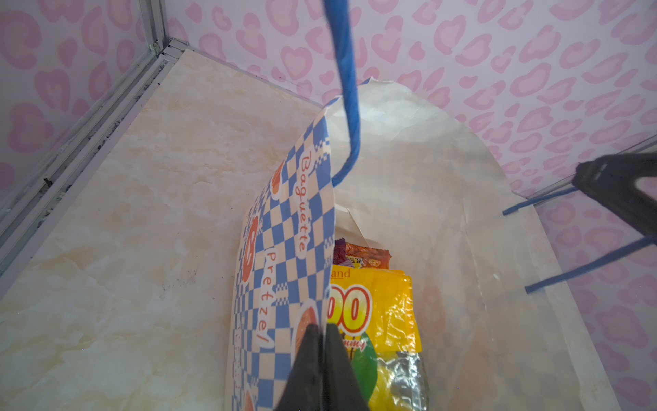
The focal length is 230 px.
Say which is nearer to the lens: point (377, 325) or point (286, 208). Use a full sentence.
Looking at point (377, 325) and point (286, 208), what sits nearer the lens is point (286, 208).
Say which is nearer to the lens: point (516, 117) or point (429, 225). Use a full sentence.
Looking at point (516, 117) and point (429, 225), what sits nearer the lens is point (429, 225).
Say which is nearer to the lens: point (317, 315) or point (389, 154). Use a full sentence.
Looking at point (317, 315) and point (389, 154), what sits nearer the lens is point (317, 315).
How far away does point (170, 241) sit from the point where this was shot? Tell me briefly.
The photo places point (170, 241) at a depth of 32.2 centimeters.
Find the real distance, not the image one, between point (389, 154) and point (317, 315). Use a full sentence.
A straight line from point (389, 154) to point (317, 315) would be 20.3 centimeters long.
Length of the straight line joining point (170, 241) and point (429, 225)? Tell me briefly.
The 3D distance between point (170, 241) and point (429, 225) comes to 35.0 centimeters.
